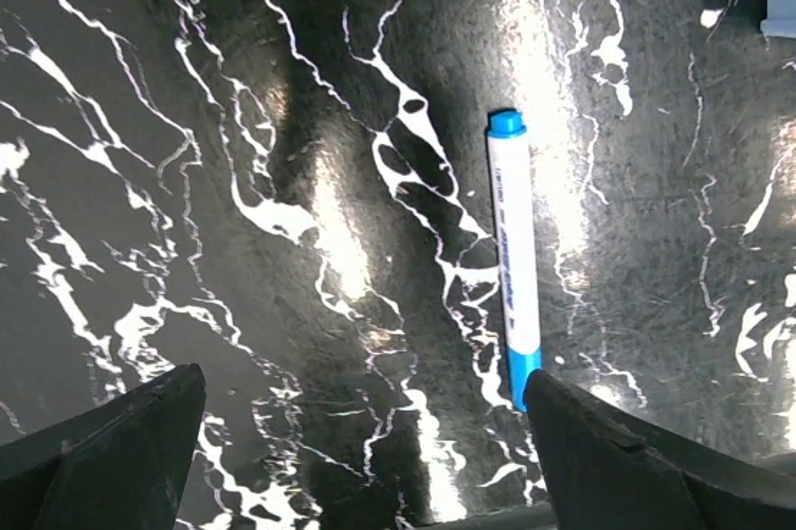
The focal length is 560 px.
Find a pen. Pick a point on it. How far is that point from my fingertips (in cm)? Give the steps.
Where the fingertips would meet: pixel (366, 375), depth ≈ 14.9 cm
Pen: pixel (514, 259), depth ≈ 21.0 cm
Ahead = object depth - fingertip depth = 21.0 - 14.9 = 6.1 cm
Right of the fingertips ≈ 5.5 cm
Down from the fingertips ≈ -3.5 cm
Total distance = √(ahead² + right² + down²) = √(6.1² + 5.5² + (-3.5)²) = 8.9 cm
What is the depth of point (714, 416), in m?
0.248
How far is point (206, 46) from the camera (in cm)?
18.7
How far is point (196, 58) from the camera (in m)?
0.189
